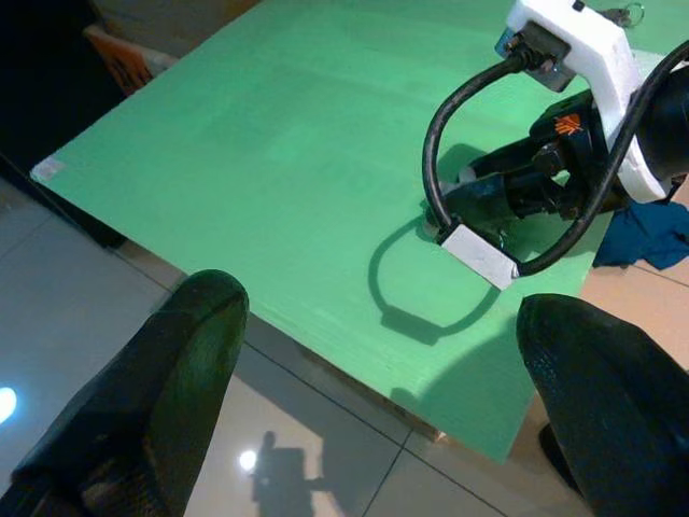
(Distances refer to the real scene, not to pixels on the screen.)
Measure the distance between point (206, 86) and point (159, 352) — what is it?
43.2cm

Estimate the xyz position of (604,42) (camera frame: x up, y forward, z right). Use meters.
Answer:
(0.084, 0.169, 0.098)

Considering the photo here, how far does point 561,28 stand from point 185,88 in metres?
0.378

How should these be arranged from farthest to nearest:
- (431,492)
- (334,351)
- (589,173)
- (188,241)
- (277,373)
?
(277,373) > (431,492) > (188,241) > (334,351) > (589,173)

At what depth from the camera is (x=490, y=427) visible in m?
0.211

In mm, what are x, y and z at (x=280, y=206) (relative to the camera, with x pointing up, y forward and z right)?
(39, 322, -52)

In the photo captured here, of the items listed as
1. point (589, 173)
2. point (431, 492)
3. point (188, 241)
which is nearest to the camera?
point (589, 173)

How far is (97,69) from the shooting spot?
0.819m

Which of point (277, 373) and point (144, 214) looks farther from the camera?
point (277, 373)

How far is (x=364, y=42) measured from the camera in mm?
441

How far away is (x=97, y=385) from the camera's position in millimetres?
62

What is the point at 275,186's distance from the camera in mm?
335

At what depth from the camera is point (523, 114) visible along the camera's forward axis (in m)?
0.337

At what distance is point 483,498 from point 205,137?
0.663m

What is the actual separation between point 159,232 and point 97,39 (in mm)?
653

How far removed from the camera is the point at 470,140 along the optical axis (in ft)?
1.083

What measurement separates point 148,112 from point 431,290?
0.340 m

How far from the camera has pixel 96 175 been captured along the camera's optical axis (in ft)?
1.245

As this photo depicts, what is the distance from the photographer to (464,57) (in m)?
0.400

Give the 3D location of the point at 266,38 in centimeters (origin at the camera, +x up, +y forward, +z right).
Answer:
(24.4, 47.9, -9.4)

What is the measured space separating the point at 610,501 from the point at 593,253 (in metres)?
0.211

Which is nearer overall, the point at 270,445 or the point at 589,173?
the point at 589,173

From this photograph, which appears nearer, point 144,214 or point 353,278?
point 353,278
